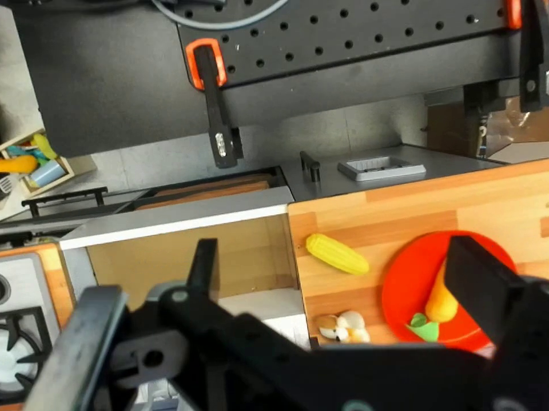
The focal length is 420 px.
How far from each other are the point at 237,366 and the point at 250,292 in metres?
0.629

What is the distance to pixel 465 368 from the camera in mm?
90

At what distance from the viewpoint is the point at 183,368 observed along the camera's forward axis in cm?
11.3

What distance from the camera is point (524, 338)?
91 mm

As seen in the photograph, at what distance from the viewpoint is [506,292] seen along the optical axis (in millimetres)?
127

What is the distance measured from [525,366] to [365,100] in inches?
12.93

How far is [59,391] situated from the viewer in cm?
7.7

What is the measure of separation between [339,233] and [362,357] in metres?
0.492

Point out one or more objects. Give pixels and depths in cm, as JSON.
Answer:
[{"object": "corn plush toy", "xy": [337, 254], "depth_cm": 56.5}]

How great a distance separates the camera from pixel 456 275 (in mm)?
156

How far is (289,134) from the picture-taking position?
1146 millimetres

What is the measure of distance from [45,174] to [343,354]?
3.520ft

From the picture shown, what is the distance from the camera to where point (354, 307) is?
1.979 feet

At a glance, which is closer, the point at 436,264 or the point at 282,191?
the point at 436,264

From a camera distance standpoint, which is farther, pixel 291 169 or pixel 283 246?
pixel 291 169

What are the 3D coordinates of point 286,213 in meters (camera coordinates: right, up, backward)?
(0.018, -0.013, -0.657)

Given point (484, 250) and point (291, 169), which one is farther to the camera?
point (291, 169)

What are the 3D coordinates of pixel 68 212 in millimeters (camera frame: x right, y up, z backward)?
(-483, -15, -969)
